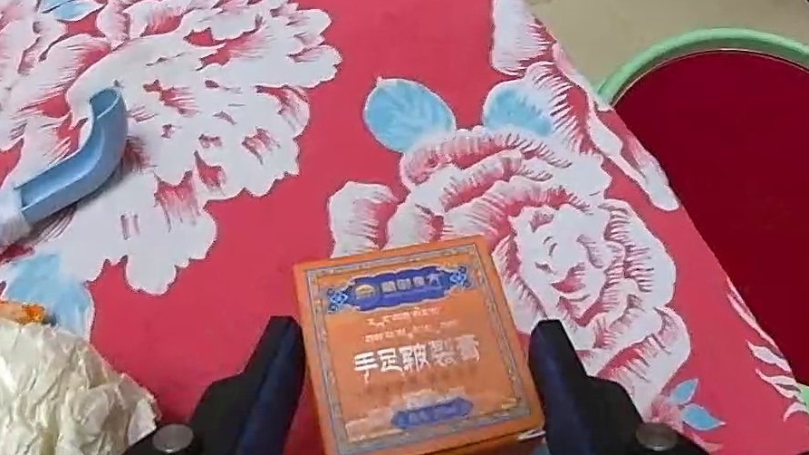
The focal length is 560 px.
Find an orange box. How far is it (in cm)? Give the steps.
Pixel: (421, 368)
Endpoints: (310, 378), (520, 340)
Size in the image = sqrt((520 - 310)^2 + (378 - 340)^2) = 213 px
Real size ≈ 4.1 cm
Distance = focal length * real size / size in the image = 560 * 4.1 / 213 = 10.8 cm
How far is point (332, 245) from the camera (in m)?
0.171
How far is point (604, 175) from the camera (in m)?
0.196
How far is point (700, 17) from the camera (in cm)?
125.1
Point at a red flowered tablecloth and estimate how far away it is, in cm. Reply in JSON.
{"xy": [213, 24], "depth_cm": 23.0}
